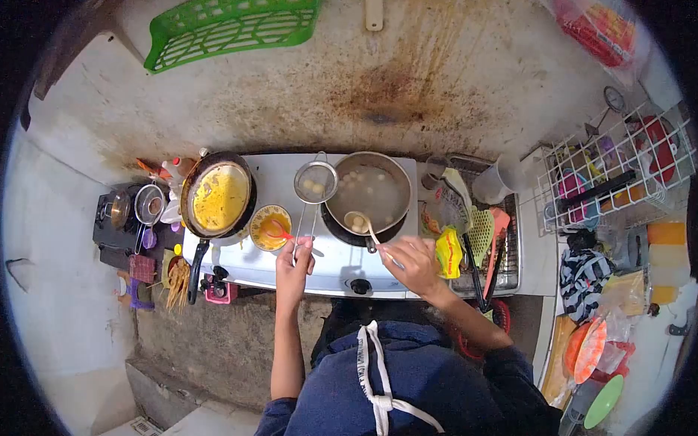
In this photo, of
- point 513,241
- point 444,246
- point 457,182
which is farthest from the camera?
point 513,241

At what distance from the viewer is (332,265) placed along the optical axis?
57.8 cm

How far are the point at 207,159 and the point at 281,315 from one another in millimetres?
560

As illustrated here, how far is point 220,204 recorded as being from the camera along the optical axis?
592 millimetres

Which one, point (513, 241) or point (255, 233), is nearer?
point (255, 233)

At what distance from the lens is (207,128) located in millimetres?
583

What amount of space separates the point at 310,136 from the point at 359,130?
153 millimetres

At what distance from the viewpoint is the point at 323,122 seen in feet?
1.881

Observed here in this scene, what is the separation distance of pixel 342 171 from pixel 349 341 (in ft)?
1.337

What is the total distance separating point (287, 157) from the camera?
0.686 metres

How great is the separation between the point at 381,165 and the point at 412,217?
0.162m

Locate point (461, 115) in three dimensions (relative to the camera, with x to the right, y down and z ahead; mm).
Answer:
(278, -259, 479)

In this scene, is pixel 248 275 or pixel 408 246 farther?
pixel 248 275

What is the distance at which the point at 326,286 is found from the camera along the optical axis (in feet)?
1.962

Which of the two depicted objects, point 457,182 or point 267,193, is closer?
point 457,182

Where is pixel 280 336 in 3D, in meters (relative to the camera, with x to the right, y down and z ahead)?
(-0.109, 0.185, 0.316)

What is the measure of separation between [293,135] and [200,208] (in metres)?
0.358

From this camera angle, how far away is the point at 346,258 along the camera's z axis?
57.3 cm

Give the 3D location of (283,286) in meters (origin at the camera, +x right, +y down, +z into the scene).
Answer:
(-0.099, 0.103, 0.326)

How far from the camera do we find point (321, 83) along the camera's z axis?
17.02 inches

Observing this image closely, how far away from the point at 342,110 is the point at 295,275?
1.335 feet

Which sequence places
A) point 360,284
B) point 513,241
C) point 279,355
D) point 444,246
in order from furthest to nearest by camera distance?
point 513,241 > point 360,284 > point 444,246 > point 279,355

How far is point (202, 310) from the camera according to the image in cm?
122.7
